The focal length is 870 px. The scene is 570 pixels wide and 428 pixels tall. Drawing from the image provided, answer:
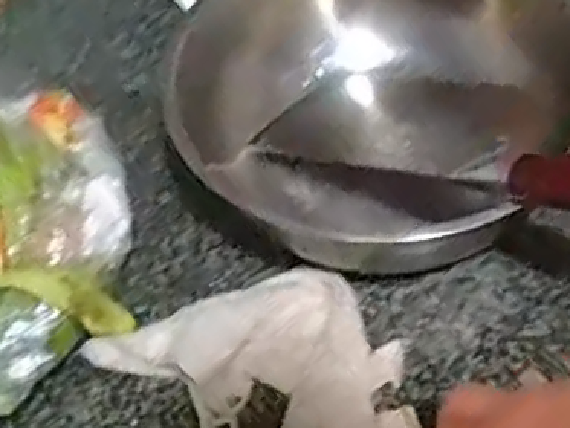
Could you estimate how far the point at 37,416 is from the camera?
51.1 centimetres

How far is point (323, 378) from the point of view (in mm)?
493

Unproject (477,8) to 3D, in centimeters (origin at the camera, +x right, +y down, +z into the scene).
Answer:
(12.6, -13.4, 56.8)

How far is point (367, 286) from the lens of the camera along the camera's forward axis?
53.0 cm

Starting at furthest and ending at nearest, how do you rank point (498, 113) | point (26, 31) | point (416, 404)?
1. point (26, 31)
2. point (498, 113)
3. point (416, 404)

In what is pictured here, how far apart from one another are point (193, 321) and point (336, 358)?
0.089 meters

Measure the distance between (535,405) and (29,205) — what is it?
0.996 feet

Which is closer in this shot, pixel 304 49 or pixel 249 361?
pixel 249 361

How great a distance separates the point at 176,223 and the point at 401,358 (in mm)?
179

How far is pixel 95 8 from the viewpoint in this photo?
754mm

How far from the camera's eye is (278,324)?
51.3cm

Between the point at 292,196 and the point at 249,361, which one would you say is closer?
the point at 249,361

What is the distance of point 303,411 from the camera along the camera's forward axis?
0.486m

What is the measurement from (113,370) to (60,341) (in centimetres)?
3.8

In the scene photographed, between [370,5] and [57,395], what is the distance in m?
0.331

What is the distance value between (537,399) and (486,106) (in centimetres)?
22.5

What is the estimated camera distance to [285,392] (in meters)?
0.493

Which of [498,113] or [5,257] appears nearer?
[5,257]

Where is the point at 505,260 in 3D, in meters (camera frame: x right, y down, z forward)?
(0.137, 0.029, 0.530)

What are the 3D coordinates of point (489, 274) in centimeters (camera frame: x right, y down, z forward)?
(12.6, 3.7, 52.6)

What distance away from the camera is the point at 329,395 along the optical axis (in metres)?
0.487

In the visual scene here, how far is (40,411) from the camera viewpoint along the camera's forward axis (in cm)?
51.3

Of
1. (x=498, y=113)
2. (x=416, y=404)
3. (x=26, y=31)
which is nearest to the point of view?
(x=416, y=404)
